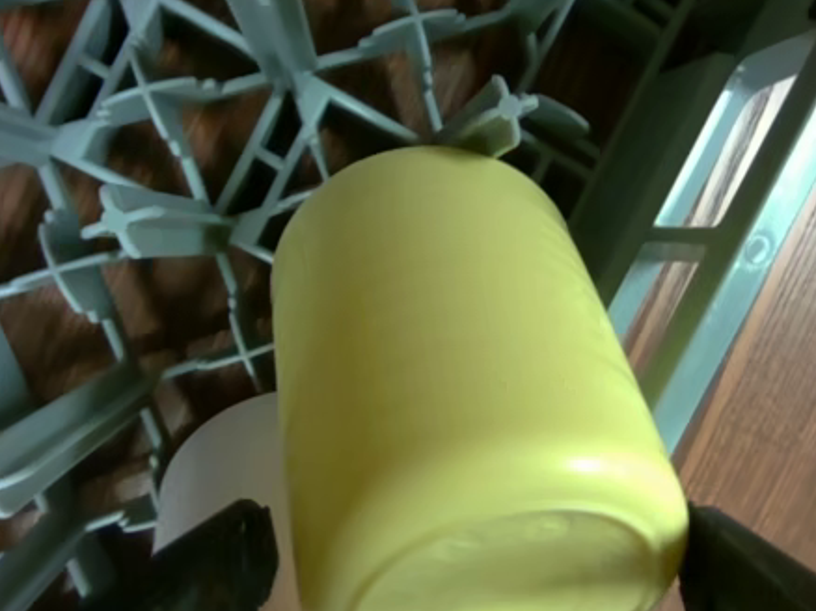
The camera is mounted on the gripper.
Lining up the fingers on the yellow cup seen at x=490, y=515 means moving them 0.2 cm right and 1.6 cm up.
